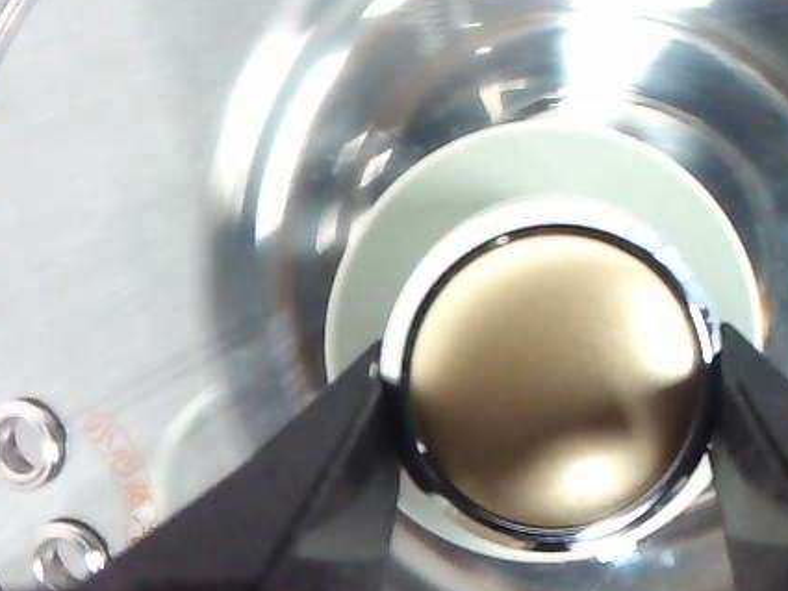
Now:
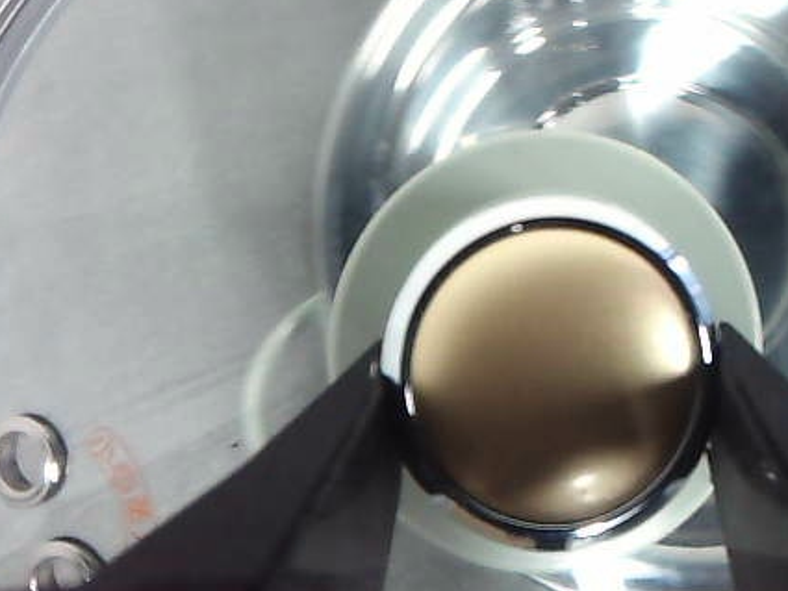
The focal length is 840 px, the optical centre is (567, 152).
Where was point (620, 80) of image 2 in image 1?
[548, 98]
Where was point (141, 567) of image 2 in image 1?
on the gripper
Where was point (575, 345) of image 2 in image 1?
moved
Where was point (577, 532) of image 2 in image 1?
moved
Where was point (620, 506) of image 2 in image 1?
moved
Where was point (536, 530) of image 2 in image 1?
moved
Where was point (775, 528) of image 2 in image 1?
on the gripper
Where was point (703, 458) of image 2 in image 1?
on the gripper
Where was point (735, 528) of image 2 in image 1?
on the gripper
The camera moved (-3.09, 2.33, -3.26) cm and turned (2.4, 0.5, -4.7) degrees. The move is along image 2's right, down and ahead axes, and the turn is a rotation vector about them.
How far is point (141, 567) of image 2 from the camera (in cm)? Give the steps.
Match in image 1: it moves with the camera, so can't triangulate
Estimated depth ≈ 7.1 cm
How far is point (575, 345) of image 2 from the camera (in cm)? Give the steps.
Match in image 1: it moved, so can't triangulate
Estimated depth ≈ 10.8 cm
